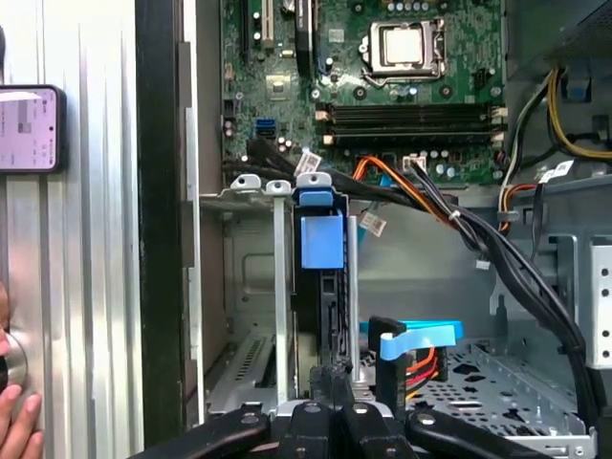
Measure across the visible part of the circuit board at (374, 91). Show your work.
Physical span ≈ 24.4 cm
Endpoints: (224, 91), (502, 91)
Span in pixels = 502 - 224 = 278 px
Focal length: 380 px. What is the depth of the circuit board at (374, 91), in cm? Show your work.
Distance from the camera = focal length × physical span / span in pixels = 380 × 24.4 / 278 = 33.4 cm
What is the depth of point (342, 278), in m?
0.198
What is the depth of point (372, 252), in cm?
35.0
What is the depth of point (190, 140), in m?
0.181
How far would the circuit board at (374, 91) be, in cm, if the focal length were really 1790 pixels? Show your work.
Distance from the camera = focal length × physical span / span in pixels = 1790 × 24.4 / 278 = 157.1 cm
